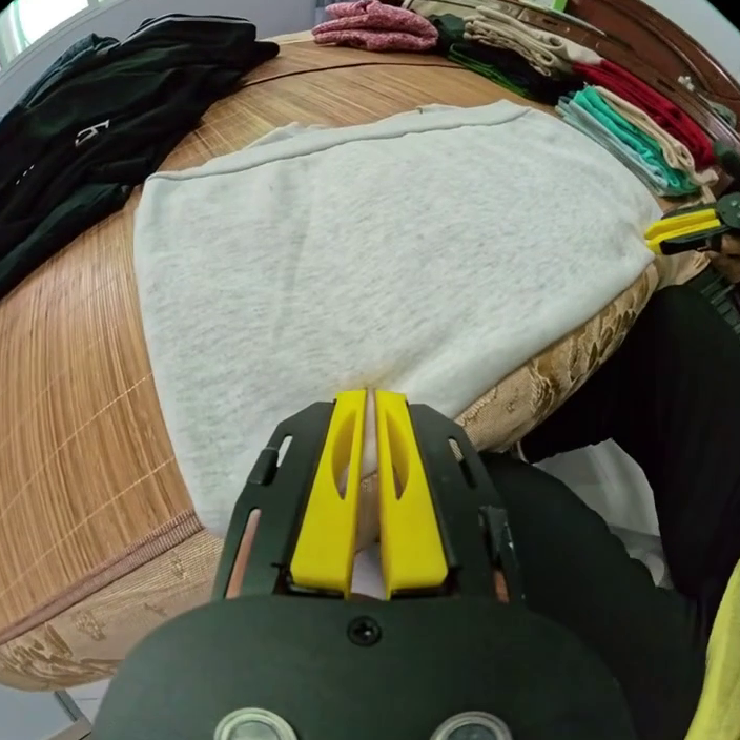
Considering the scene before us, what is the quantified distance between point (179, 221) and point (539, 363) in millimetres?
406

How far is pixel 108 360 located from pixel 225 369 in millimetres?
181

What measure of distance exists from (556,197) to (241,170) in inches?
16.82

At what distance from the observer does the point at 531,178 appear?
34.9 centimetres

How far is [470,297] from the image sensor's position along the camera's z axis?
25.3 cm

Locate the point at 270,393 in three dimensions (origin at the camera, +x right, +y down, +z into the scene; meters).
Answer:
(-0.070, 0.016, 0.202)

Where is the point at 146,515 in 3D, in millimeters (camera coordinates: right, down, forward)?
(-193, 120, 191)

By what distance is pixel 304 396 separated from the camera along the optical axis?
205 mm

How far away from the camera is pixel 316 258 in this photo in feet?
0.866

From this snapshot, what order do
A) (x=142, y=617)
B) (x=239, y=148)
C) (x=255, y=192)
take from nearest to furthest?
(x=142, y=617)
(x=255, y=192)
(x=239, y=148)

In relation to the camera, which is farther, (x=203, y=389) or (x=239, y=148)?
(x=239, y=148)

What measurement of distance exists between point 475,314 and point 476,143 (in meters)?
0.358

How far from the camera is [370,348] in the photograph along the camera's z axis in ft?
0.762

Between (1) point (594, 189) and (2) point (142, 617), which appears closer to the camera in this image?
(2) point (142, 617)

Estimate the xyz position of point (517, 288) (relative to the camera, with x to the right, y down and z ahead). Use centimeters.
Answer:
(14.1, -8.0, 26.2)

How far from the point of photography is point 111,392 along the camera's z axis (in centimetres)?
23.2

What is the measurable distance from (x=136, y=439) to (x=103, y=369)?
0.101m

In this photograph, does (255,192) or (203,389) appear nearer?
(203,389)

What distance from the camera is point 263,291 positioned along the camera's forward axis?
0.240 m

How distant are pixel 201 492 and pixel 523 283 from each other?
0.321m

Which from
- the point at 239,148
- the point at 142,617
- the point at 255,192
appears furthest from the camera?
the point at 239,148

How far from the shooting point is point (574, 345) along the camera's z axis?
0.302 meters

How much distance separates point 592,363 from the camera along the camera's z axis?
0.343m
